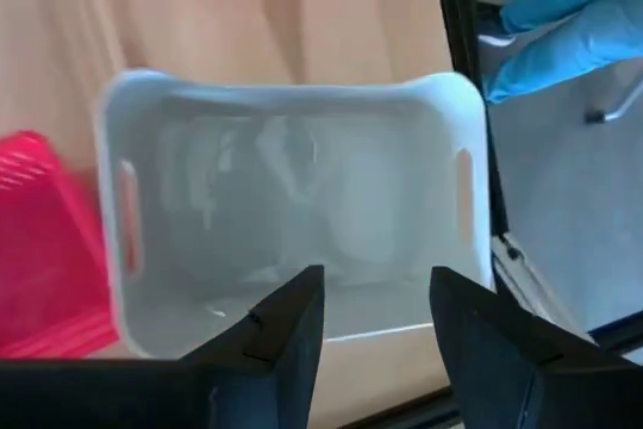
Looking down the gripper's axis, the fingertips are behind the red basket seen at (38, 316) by 10 centimetres.
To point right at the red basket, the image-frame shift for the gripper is down.
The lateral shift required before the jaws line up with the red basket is 20 centimetres left.
